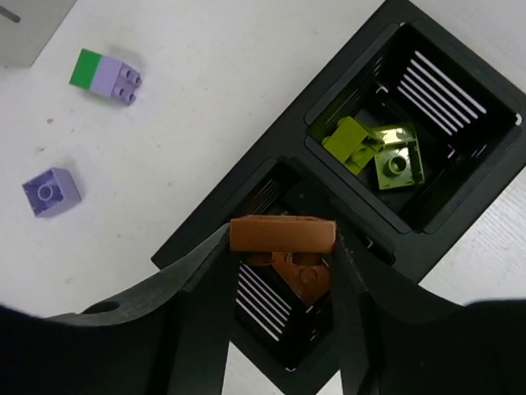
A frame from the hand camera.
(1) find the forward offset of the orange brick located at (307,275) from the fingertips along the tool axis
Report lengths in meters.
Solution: 0.05 meters
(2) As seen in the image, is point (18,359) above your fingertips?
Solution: No
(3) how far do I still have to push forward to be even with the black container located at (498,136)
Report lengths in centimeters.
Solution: 6 centimeters
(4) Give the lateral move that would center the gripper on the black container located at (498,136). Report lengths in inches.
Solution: Right 4 inches
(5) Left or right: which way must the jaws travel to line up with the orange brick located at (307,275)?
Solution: Right
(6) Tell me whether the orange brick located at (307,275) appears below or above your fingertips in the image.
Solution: Below
